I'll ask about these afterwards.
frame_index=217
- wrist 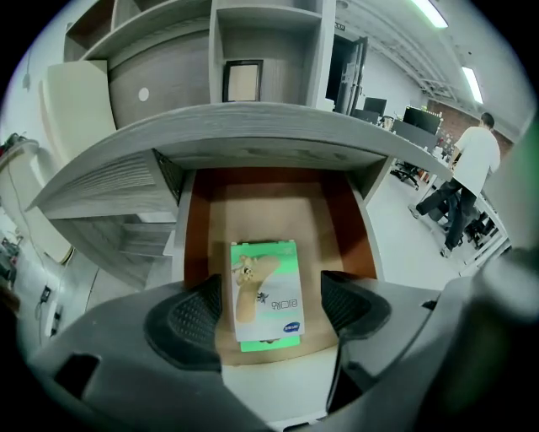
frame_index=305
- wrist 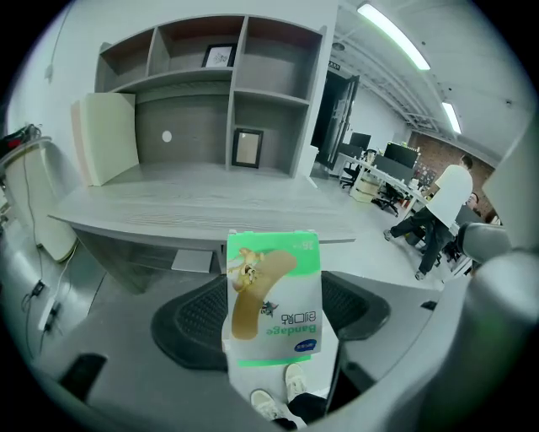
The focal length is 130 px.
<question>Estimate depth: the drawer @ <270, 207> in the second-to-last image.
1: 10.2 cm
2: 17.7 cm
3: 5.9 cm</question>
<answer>2</answer>
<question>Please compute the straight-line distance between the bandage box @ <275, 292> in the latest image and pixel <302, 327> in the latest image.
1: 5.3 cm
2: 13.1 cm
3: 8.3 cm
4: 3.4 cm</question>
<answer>4</answer>
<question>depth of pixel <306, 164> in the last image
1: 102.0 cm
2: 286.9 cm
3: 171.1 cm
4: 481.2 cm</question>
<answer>1</answer>
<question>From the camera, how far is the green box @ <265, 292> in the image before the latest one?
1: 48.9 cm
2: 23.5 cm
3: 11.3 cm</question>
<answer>3</answer>
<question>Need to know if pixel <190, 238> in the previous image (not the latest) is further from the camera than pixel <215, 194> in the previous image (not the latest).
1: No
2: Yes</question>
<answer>1</answer>
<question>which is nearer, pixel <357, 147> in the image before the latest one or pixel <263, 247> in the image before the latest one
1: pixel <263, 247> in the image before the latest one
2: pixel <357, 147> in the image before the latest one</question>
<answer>2</answer>
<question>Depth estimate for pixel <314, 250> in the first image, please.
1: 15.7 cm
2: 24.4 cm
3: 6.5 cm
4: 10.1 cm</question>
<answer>1</answer>
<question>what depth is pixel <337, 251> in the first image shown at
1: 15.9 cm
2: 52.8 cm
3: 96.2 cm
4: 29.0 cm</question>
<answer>1</answer>
